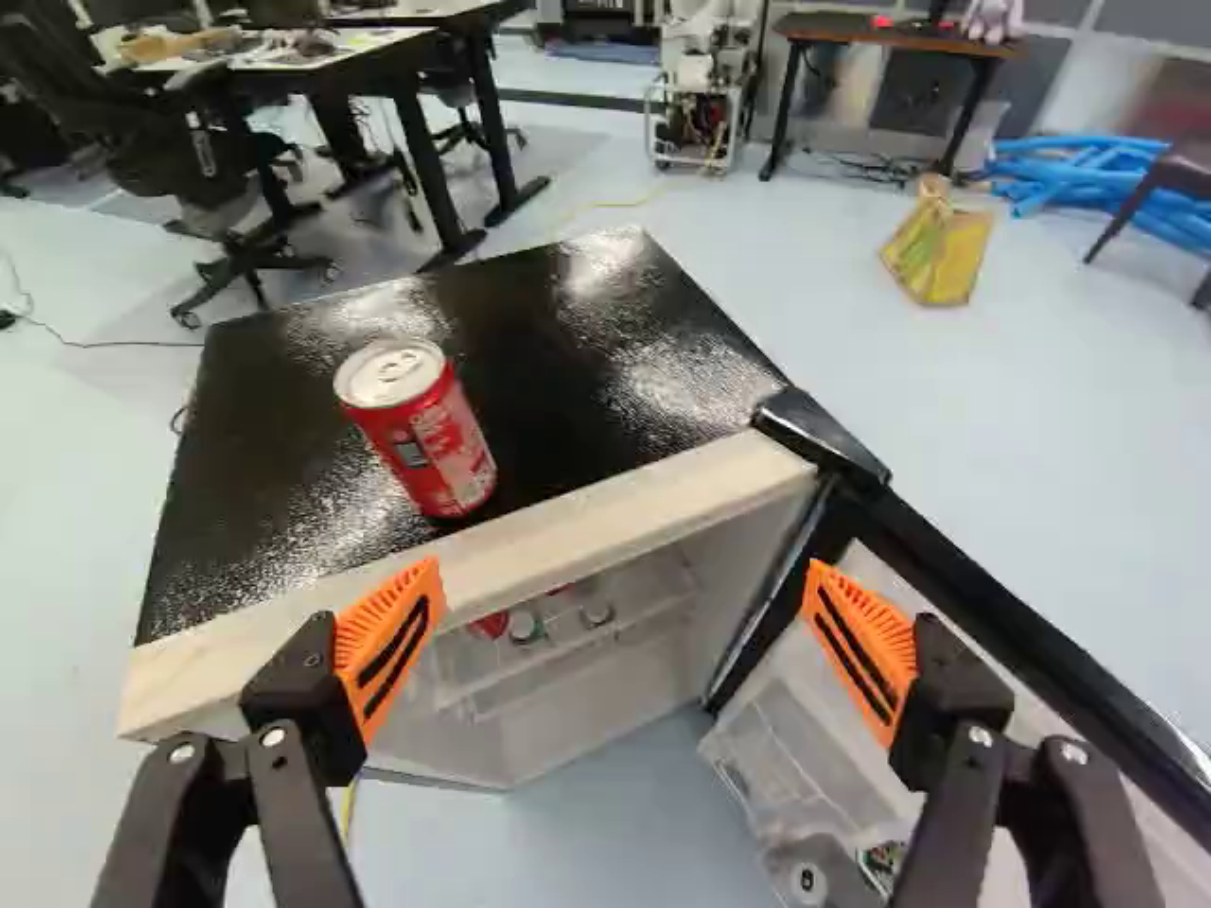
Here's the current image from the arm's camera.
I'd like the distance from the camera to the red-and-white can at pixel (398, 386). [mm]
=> 230 mm.
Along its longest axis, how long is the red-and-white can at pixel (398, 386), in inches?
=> 4.4 in.
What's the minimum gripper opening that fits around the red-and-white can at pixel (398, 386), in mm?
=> 54 mm.
